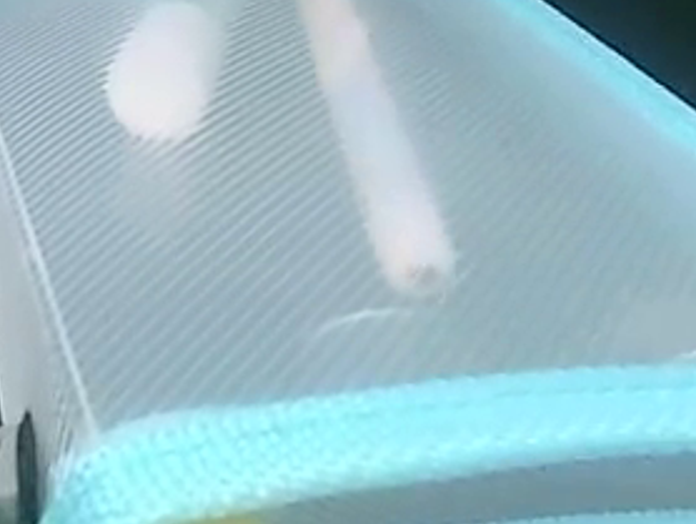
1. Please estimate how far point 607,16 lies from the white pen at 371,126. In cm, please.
10.9 cm
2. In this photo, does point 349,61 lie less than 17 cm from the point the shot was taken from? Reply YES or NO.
NO
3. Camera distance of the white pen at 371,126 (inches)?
9.1 in
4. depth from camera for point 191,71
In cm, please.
23.9 cm
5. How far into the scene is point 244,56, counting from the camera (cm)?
24.6 cm
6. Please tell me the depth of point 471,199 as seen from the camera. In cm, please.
21.7 cm
